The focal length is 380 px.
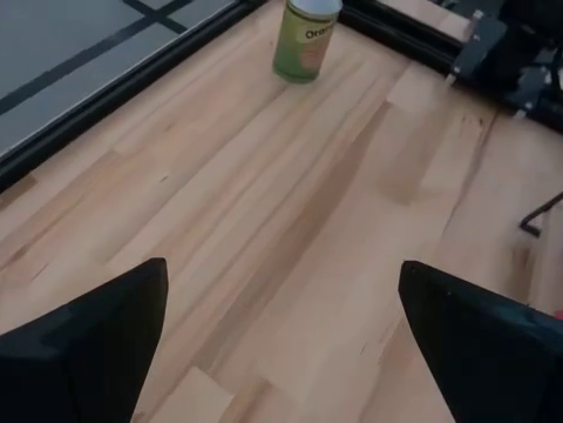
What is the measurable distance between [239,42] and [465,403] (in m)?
0.560

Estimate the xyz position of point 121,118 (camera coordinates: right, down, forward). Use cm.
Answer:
(-18.9, -11.0, 43.5)

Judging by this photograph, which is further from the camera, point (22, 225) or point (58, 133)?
point (58, 133)

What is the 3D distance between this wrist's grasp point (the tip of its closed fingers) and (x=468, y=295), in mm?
45

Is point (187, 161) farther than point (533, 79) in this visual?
No

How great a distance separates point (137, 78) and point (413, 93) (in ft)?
1.259

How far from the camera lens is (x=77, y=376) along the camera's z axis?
0.194 ft

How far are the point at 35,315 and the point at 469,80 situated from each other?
61.7 centimetres

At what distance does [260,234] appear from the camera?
38.7 centimetres

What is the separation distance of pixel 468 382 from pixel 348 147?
0.416 metres

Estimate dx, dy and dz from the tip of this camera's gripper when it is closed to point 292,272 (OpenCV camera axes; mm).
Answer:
(7, 39, 263)

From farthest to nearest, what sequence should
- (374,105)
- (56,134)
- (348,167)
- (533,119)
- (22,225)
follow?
(533,119)
(374,105)
(348,167)
(56,134)
(22,225)

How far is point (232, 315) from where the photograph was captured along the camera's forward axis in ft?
1.110

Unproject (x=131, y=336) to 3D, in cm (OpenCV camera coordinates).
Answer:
(-3.2, 2.7, 7.9)

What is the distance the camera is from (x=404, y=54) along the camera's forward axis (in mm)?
618

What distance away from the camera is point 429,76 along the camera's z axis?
1.953 ft

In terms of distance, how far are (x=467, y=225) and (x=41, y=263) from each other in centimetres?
44.6

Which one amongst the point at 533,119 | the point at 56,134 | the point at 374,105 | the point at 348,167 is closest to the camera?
the point at 56,134

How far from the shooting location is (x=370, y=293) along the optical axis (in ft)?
1.233

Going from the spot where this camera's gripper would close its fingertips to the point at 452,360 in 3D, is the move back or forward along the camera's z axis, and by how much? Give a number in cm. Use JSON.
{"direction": "back", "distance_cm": 2.3}

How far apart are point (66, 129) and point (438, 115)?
0.478 metres

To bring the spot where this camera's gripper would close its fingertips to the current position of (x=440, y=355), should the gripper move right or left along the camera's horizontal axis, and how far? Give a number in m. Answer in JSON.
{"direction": "right", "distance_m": 0.034}

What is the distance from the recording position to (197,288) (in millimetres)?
345

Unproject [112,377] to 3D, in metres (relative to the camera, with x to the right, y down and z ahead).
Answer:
(-0.033, 0.032, 0.070)

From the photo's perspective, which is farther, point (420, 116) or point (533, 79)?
point (533, 79)

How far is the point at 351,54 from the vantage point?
591mm

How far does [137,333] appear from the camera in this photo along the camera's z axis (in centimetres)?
8.2
